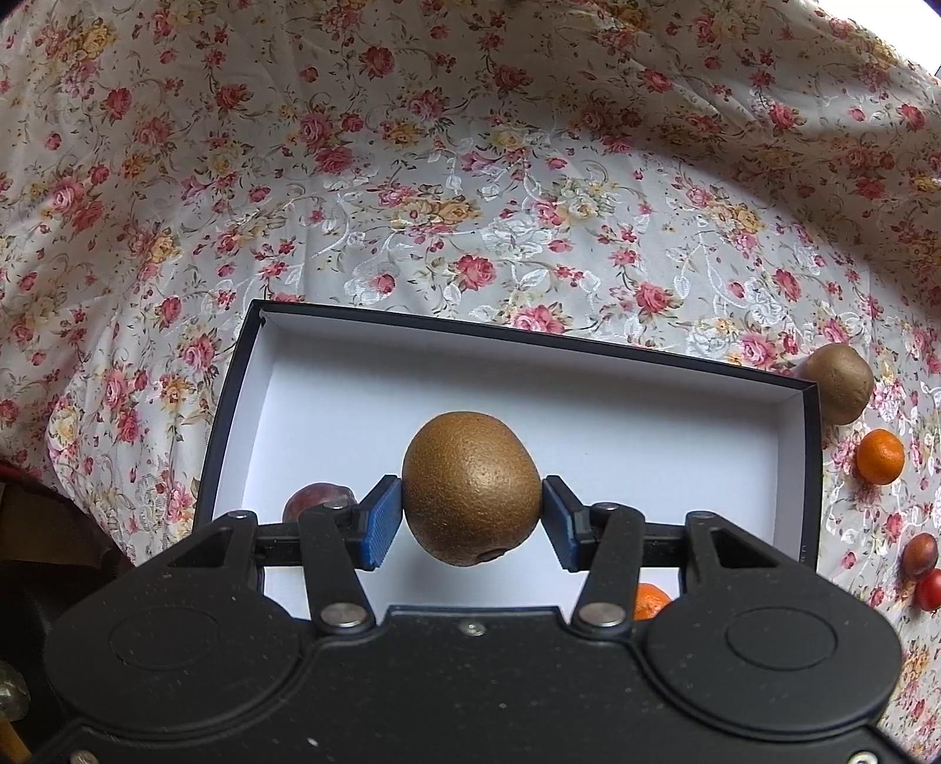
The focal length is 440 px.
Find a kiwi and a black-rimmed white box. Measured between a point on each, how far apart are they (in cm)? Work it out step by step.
Kiwi: at (471, 489), depth: about 12.2 cm
Black-rimmed white box: at (328, 391), depth: about 23.5 cm
Difference across the image: about 8.5 cm
Depth difference = 23.5 - 12.2 = 11.3 cm
Total distance = sqrt(difference across the image^2 + depth difference^2) = sqrt(8.5^2 + 11.3^2) = 14.1 cm
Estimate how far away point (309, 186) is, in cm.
29.3
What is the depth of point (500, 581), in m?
0.20
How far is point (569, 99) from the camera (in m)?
0.29
